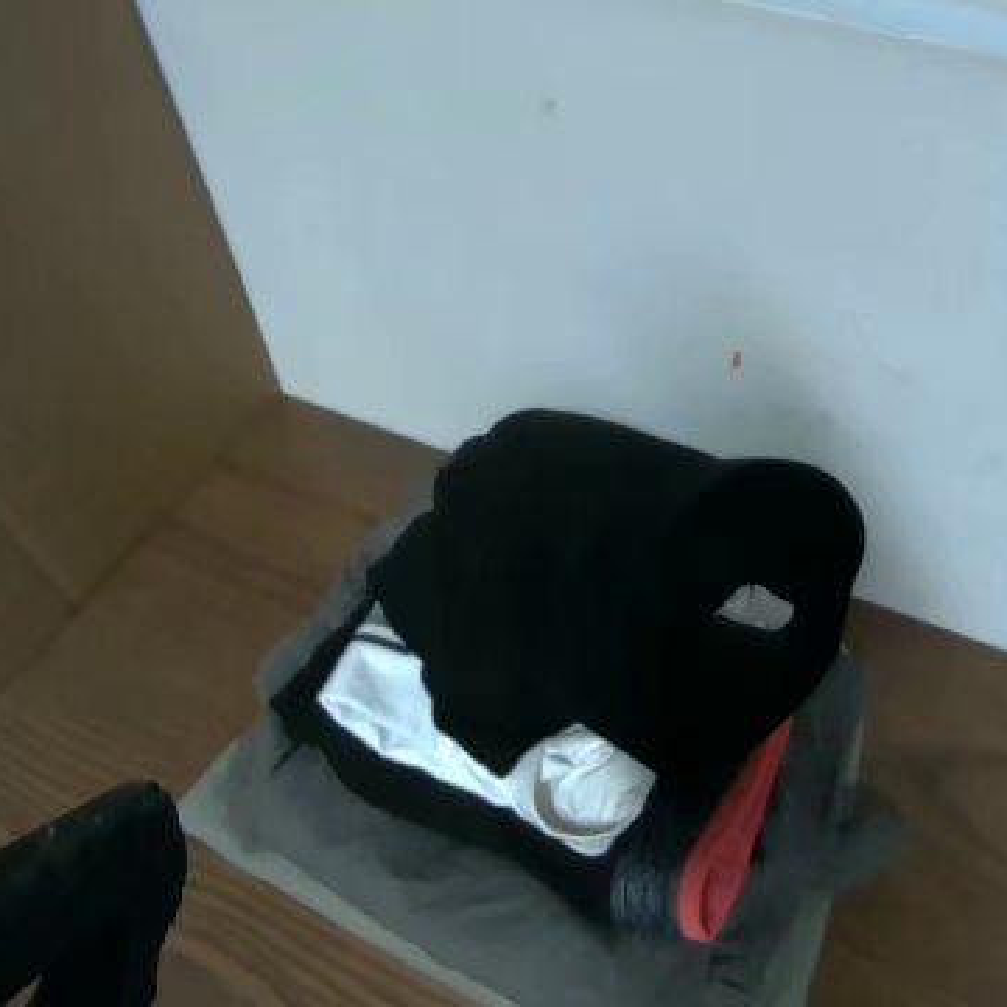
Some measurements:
- What would you say the width of the black fabric at pixel [574, 558] is (cm)? Tell me briefly.
- The true width of the black fabric at pixel [574, 558] is 22.3 cm.
- How far off is the black fabric at pixel [574, 558] from whoever took this picture (cm)? Tell me briefly.
- The black fabric at pixel [574, 558] has a depth from the camera of 44.9 cm.
